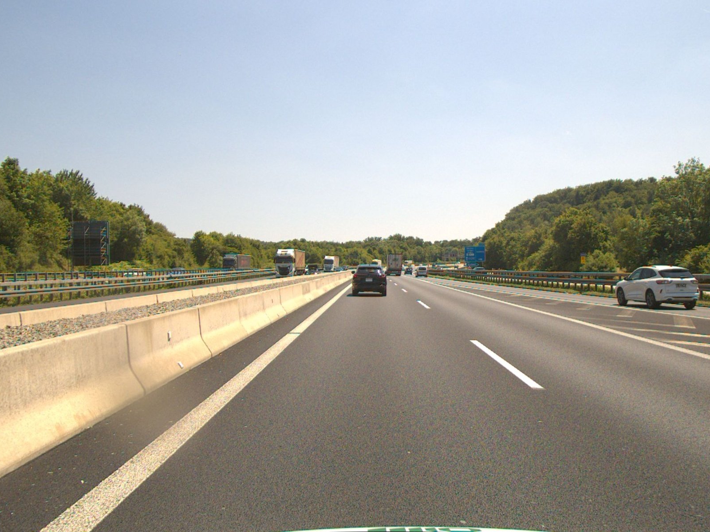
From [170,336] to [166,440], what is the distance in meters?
3.94

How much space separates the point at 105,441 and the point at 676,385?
22.6ft

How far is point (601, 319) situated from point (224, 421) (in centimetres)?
1575

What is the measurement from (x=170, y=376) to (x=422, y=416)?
3678mm

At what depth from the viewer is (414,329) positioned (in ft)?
56.1

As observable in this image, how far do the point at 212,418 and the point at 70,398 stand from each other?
135 cm

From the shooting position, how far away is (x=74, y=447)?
6.00 metres

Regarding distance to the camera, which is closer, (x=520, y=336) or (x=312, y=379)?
(x=312, y=379)

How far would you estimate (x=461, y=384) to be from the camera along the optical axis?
30.6 ft

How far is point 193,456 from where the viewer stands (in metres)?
5.81

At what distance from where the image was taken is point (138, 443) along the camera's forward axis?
20.2ft

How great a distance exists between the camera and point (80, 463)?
219 inches

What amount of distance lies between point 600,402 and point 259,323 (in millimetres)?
10131

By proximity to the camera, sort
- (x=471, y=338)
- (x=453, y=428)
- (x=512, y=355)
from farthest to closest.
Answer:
(x=471, y=338), (x=512, y=355), (x=453, y=428)

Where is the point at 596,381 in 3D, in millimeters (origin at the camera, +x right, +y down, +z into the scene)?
(3225, 1480, 9460)

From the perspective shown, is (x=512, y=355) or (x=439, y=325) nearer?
(x=512, y=355)

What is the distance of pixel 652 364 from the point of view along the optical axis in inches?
440

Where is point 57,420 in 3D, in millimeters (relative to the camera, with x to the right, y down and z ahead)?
(-2527, 1252, 6219)

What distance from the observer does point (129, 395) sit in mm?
7897

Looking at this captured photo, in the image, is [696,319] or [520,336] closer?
[520,336]

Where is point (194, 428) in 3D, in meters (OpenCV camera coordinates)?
(-1.51, 1.45, 6.79)

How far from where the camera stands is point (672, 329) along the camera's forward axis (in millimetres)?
17522

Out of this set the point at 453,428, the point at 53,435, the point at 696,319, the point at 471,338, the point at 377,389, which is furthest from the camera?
the point at 696,319
